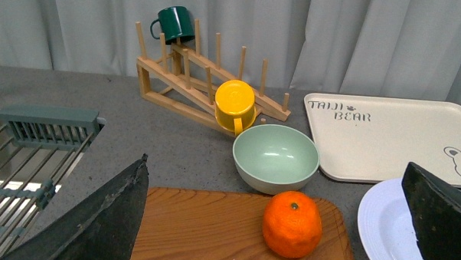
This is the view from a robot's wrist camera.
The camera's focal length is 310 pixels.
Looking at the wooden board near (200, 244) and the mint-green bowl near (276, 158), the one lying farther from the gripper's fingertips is the mint-green bowl.
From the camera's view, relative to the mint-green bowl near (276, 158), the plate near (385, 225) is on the right.
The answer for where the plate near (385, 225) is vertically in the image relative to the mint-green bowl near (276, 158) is down.
